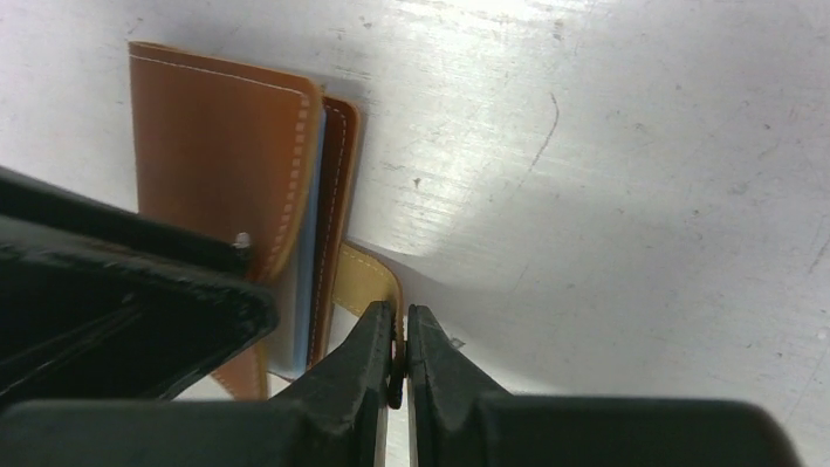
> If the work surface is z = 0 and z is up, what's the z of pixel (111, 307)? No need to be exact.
0.07 metres.
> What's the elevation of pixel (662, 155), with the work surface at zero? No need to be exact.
0.00 metres.
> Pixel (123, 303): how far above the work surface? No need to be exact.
0.07 metres.
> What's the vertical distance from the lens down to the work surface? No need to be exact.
0.14 metres.
